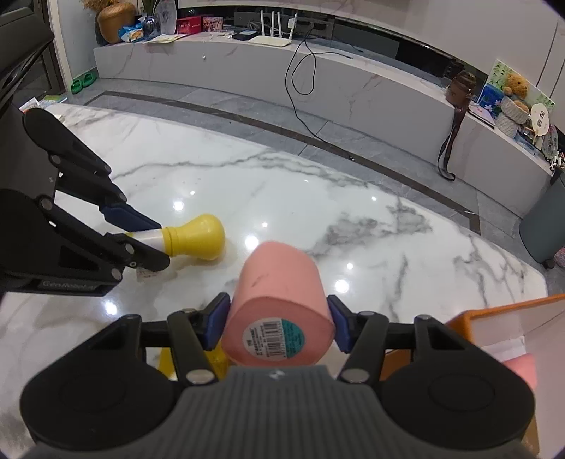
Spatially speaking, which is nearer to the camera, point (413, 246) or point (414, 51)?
point (413, 246)

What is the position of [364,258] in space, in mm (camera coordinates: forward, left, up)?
(243, -82, -19)

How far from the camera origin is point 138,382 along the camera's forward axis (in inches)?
1.91

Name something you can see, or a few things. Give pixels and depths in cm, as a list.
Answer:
- long marble ledge (317,81): 102.5 cm
- pink cylinder (282,290): 11.2 cm
- router (270,37): 105.4 cm

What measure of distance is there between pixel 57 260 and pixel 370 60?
53.85 inches

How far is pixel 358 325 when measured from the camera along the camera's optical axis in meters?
0.10

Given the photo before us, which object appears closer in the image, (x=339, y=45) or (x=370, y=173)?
(x=370, y=173)

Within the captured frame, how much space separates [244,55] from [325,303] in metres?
1.34

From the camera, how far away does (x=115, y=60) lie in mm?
1390

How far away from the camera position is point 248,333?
0.11 m

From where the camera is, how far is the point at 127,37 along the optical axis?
124.1 centimetres

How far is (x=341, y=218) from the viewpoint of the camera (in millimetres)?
270

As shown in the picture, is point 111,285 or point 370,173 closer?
point 111,285

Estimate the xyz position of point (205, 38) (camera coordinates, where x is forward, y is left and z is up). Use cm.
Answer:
(112.2, 40.7, 111.8)

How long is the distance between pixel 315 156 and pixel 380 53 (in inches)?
29.91

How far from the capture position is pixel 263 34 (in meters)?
1.08

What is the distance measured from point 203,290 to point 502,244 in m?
1.16

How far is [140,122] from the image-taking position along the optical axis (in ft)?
1.20
